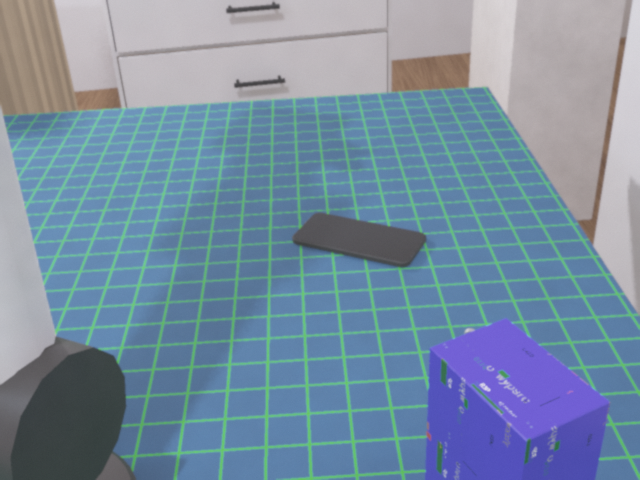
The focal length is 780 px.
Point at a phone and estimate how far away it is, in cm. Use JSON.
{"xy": [360, 239], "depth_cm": 92.4}
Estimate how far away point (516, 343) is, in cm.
49.0
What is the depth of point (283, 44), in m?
1.749
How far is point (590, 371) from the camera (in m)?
0.720
